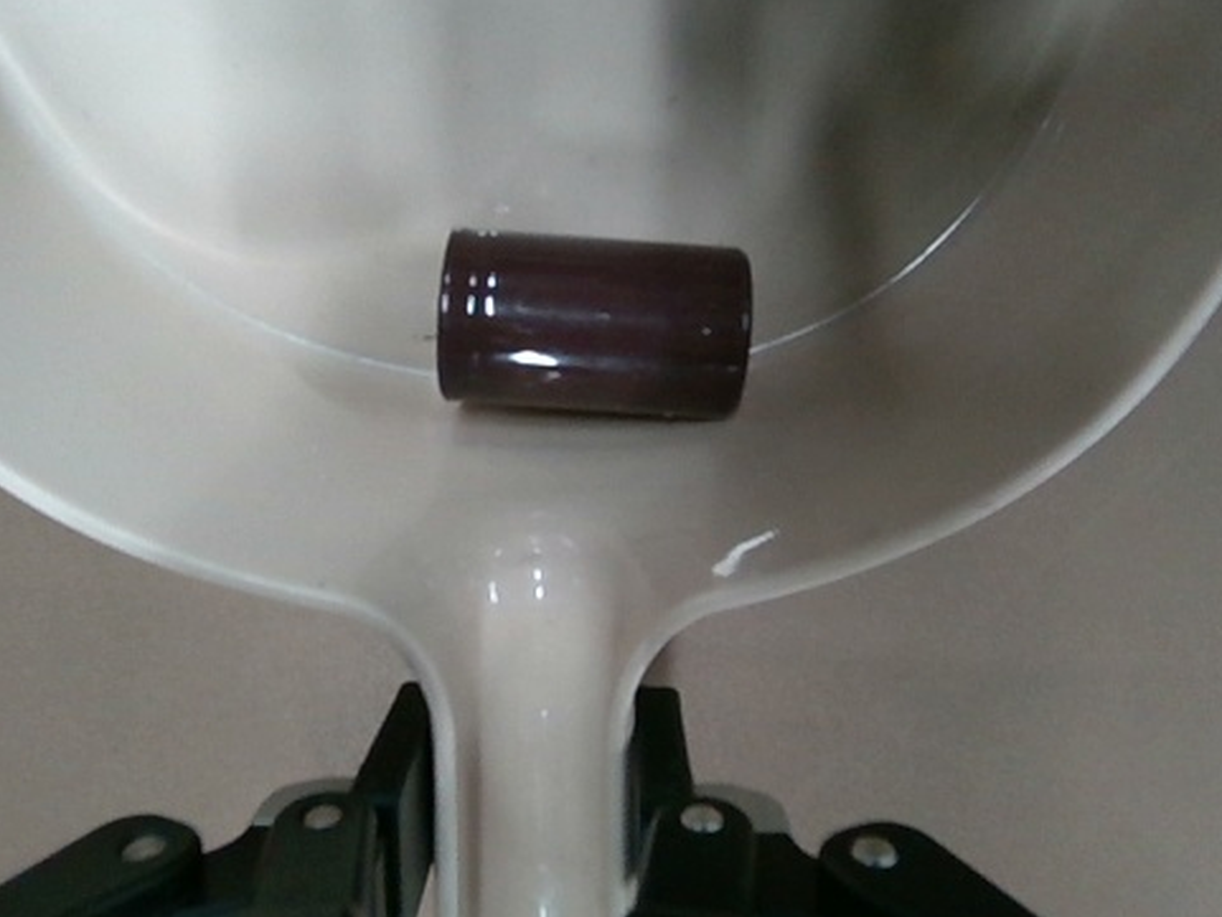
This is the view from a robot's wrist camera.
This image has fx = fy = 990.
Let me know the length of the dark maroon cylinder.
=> 0.051 metres
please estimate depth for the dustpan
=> 0.174 metres
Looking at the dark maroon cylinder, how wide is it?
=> 0.030 metres
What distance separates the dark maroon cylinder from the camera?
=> 0.161 metres
